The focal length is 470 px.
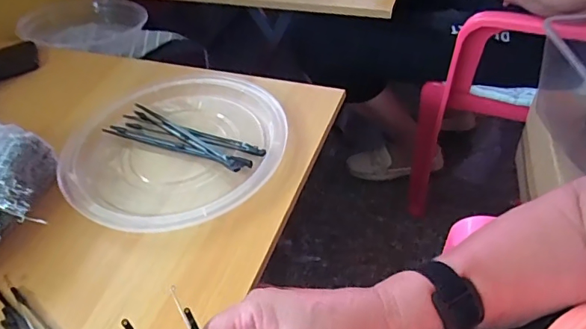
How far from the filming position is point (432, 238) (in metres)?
1.028

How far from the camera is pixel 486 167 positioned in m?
1.183

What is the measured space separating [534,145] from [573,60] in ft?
0.582

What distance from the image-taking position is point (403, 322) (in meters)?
0.295

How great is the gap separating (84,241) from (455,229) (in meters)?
0.361

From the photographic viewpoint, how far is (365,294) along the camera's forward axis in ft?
1.031

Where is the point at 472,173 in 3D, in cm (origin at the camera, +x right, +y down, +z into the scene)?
(45.0, 2.4, 118.6)

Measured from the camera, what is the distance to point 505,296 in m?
0.326

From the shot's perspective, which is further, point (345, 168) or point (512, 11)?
point (345, 168)

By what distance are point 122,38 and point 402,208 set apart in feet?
2.260

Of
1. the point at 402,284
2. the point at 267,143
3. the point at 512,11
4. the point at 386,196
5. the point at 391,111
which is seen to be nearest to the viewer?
the point at 402,284

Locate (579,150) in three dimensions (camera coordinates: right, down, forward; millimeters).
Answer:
(373, -18, 614)

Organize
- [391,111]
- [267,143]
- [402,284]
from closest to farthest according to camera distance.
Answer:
1. [402,284]
2. [267,143]
3. [391,111]

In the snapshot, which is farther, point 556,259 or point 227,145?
point 227,145

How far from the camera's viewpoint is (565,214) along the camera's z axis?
347 mm

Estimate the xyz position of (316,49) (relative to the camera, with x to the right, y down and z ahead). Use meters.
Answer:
(0.047, -0.230, 0.944)

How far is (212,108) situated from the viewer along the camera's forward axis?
0.550 meters

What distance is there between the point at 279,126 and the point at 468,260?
24.3 centimetres

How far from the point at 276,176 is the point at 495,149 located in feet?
2.921

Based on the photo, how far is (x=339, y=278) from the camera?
980mm

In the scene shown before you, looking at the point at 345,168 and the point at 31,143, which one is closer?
the point at 31,143

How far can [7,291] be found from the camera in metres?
0.402

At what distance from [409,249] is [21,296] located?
0.789m
